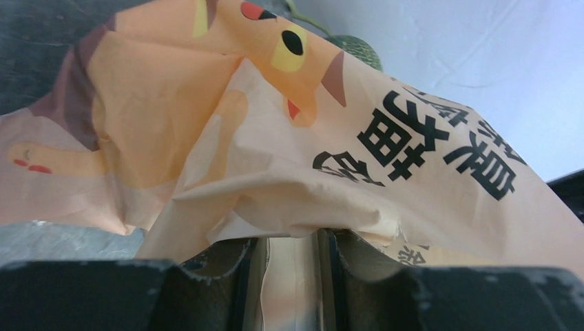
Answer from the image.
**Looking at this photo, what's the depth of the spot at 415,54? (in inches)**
I'd say 16.8 inches.

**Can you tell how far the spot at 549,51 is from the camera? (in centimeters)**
Around 36.6 centimeters.

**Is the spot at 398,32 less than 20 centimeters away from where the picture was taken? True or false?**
False.

